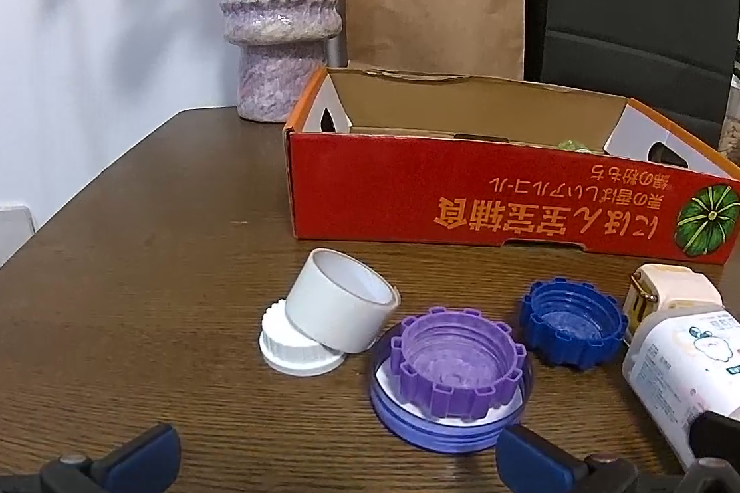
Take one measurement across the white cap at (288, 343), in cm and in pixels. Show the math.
Physical size ≈ 3.5 cm
Opposite edges: (262, 319), (322, 374)
Size in pixels = √((322 - 262)² + (374 - 319)²) = 81 px
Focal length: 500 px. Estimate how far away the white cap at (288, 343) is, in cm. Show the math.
Depth = focal length × physical size / size in pixels = 500 × 3.5 / 81 = 21.6 cm
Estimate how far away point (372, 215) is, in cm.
29.2
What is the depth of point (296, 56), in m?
0.478
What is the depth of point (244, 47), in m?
0.483
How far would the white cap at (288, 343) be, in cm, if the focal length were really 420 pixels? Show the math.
Depth = focal length × physical size / size in pixels = 420 × 3.5 / 81 = 18.1 cm
